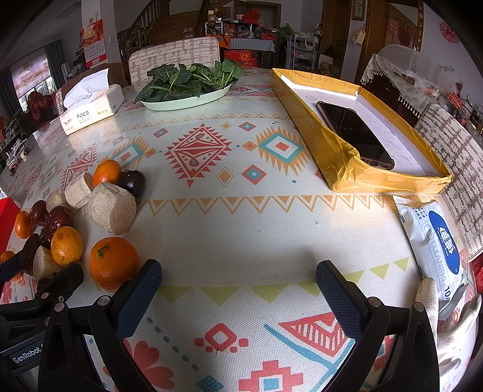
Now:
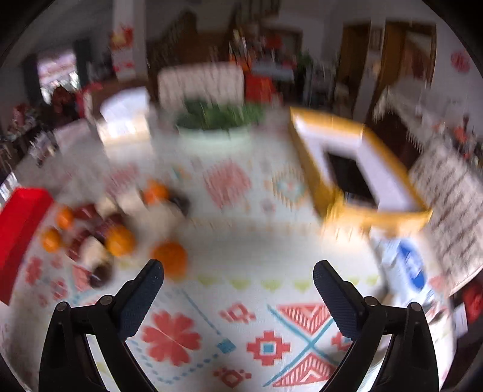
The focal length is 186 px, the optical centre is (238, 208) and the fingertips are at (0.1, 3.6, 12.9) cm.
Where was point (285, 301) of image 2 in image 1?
[290, 314]
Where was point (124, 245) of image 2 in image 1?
[67, 247]
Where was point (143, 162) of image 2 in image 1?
[103, 144]
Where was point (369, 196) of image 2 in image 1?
[381, 154]
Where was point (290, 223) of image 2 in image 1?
[288, 192]
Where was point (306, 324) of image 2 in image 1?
[325, 343]
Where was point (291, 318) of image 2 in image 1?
[302, 338]
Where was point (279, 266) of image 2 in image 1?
[277, 261]
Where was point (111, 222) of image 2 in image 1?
[54, 221]
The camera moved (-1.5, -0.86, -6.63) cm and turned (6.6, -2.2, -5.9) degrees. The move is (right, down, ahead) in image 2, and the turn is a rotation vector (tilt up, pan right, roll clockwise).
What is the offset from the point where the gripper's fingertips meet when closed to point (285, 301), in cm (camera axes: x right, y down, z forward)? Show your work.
Match in image 1: (290, 314)
Lens distortion: significant, but it mostly cancels in the depth
Without the rotation = (290, 314) rotated by (-6.6, 2.2, 5.9) degrees = (289, 352)
Shift in y = 352 - 301 = 51 px
Pixels from centre = 352 - 208 = 144 px
Depth = (focal length * move down - pixels from centre * move ahead) / shift = (186 * (-0.86) - 144 * (-6.63)) / 51 = (-159.96 - (-954.72)) / 51 = 794.76 / 51 = 15.6 cm
Right of the camera: about 4.4 cm
Down from the camera: about 8.8 cm
From the fingertips = (right, down, depth) - fingertips = (4.4, 8.8, 15.6) - (0.1, 3.6, 12.9) = (4.3, 5.2, 2.7) cm
Between the fingers? no
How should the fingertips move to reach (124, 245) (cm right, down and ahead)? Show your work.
Match in image 1: (67, 247)
Lens distortion: too large to triangulate
Depth: about 15.9 cm
Right of the camera: about -11.5 cm
Down from the camera: about 3.7 cm
From the fingertips = (right, down, depth) - fingertips = (-11.5, 3.7, 15.9) - (0.1, 3.6, 12.9) = (-11.6, 0.1, 3.0) cm
Between the fingers? no
